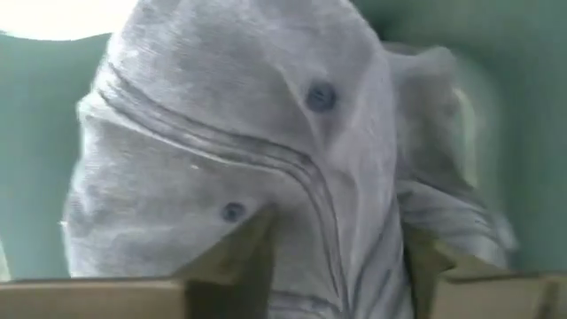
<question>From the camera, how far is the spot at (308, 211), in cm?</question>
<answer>I'd say 9cm.</answer>
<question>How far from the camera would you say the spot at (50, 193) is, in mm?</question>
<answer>The depth is 158mm.</answer>
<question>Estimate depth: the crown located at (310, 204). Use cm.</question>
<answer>Depth: 9cm.</answer>
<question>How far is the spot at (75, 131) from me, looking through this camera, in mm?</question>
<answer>Close to 153mm.</answer>
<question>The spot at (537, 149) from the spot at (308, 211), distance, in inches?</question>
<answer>Approximately 6in.</answer>
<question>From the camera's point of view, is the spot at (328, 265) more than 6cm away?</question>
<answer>Yes.</answer>
